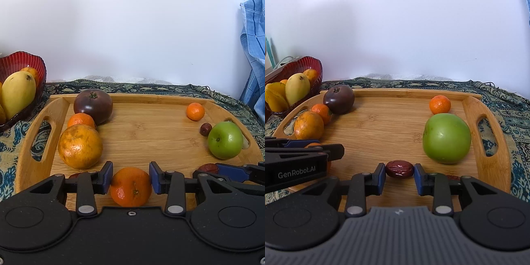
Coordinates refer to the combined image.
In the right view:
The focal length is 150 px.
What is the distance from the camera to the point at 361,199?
0.218 feet

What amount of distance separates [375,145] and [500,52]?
48.3 centimetres

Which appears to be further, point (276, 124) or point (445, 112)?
point (276, 124)

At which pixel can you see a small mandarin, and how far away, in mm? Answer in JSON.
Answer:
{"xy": [439, 104], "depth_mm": 241}

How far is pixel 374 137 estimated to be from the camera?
22.8 centimetres

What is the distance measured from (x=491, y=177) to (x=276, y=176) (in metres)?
0.198

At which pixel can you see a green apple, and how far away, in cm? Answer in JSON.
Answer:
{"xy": [446, 138], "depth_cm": 14.9}

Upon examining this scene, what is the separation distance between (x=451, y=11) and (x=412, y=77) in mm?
261

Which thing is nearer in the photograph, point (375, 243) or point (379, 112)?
point (375, 243)

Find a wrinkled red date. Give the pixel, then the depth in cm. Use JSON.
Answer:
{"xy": [400, 169], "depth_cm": 14.3}

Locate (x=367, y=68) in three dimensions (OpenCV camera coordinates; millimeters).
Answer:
(-111, -234, 511)

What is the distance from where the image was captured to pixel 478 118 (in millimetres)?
222

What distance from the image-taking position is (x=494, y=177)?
139 mm

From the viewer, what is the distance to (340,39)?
45.0 centimetres

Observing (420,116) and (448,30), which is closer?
(420,116)

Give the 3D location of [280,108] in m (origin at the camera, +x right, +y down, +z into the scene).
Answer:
(-0.317, -0.064, 0.319)

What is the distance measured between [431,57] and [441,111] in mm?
289

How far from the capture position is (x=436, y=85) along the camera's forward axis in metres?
0.391

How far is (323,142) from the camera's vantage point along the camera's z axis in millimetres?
227

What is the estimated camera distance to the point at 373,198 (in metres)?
0.155
